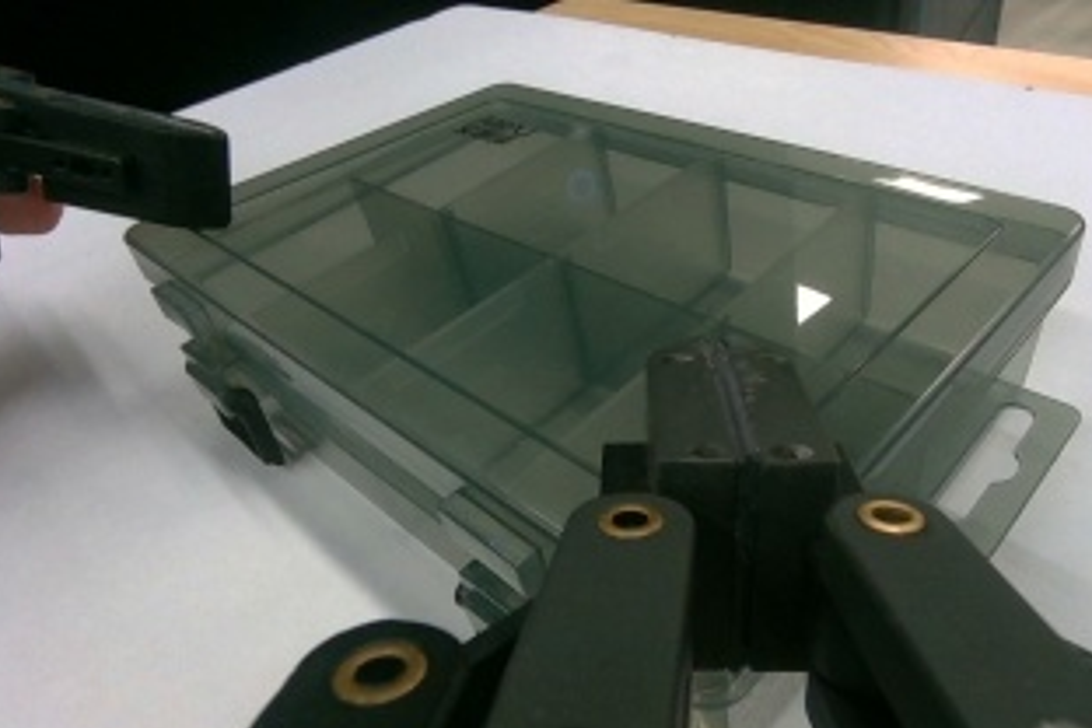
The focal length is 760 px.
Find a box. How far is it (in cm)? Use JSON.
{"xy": [442, 288], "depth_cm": 21.7}
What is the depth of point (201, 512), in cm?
19.5
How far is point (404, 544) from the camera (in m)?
0.178
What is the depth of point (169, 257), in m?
0.200
